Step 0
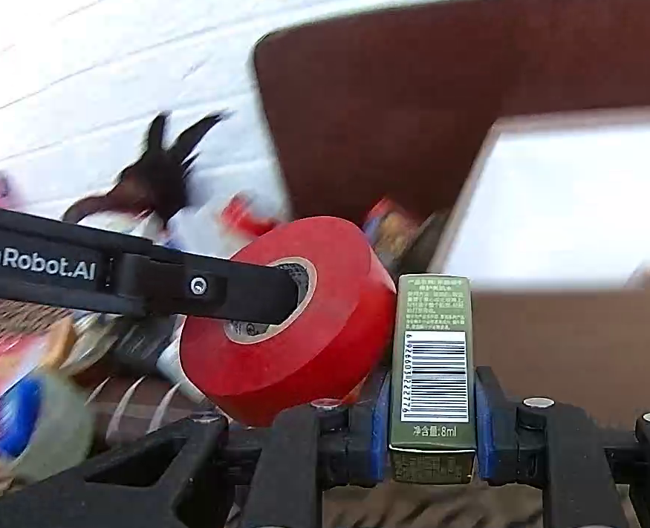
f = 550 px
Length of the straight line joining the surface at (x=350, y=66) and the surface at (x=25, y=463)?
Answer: approx. 449 millimetres
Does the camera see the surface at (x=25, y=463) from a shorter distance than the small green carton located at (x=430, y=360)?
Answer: nope
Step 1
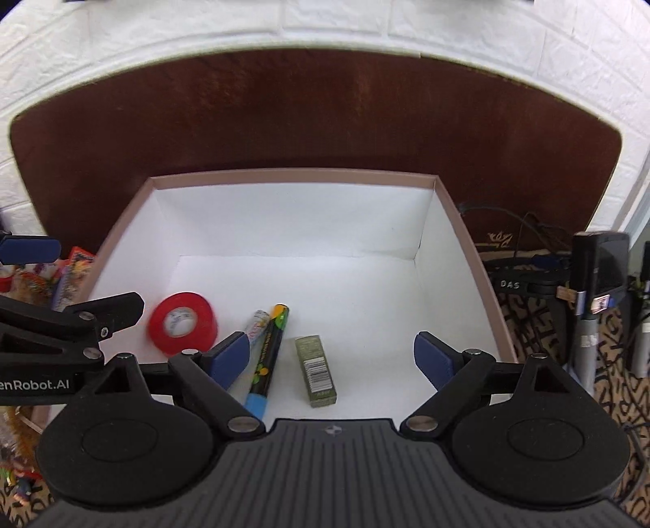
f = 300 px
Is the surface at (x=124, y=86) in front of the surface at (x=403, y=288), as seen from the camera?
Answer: yep
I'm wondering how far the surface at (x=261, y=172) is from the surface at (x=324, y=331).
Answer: approx. 169 millimetres
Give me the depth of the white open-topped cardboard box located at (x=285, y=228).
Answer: approx. 328 millimetres
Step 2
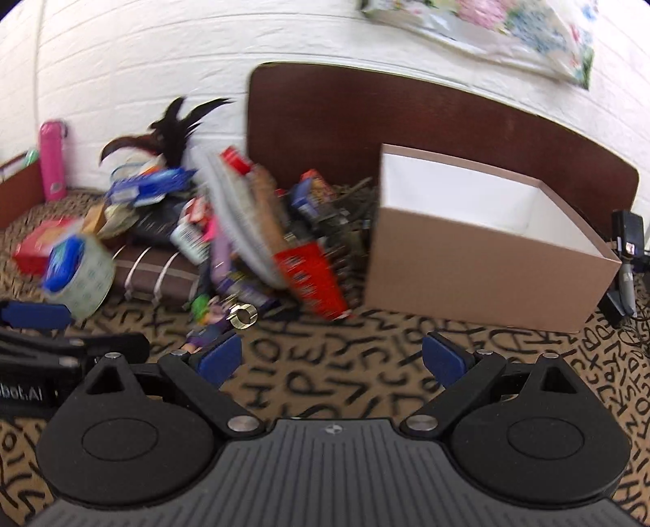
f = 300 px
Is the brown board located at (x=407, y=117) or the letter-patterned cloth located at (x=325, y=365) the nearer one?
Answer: the letter-patterned cloth
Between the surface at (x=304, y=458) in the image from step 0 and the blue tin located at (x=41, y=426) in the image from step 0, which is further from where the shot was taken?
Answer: the blue tin located at (x=41, y=426) in the image from step 0
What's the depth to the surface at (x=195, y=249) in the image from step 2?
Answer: approx. 298 millimetres
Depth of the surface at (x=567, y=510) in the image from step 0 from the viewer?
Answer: approx. 59 millimetres
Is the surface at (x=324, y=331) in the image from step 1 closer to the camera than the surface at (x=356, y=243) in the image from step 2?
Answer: yep
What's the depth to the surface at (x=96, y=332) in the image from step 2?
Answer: approx. 240 millimetres
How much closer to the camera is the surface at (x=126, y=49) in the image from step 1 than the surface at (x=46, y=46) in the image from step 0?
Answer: 445 millimetres
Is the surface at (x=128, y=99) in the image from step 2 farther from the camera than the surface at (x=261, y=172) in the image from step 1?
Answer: yep
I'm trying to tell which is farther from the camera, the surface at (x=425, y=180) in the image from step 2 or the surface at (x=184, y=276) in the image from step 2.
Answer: the surface at (x=425, y=180) in the image from step 2
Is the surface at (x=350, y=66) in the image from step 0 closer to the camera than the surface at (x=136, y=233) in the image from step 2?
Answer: nope
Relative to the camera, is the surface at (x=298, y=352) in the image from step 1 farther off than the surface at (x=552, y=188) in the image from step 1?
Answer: nope
